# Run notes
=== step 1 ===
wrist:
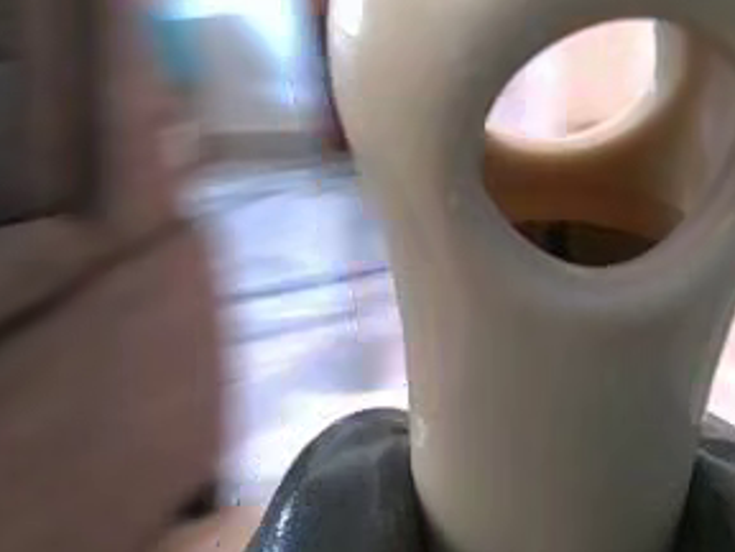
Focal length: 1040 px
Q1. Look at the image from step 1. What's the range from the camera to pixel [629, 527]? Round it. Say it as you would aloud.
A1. three inches

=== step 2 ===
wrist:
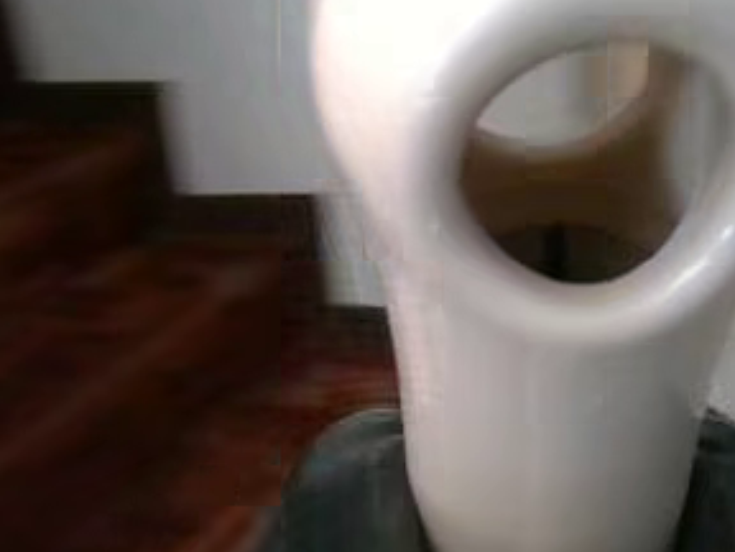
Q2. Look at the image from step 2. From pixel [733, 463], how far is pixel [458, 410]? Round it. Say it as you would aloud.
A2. one inch

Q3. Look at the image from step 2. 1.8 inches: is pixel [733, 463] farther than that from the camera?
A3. yes

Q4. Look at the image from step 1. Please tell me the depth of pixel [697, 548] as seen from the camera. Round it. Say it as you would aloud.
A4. three inches

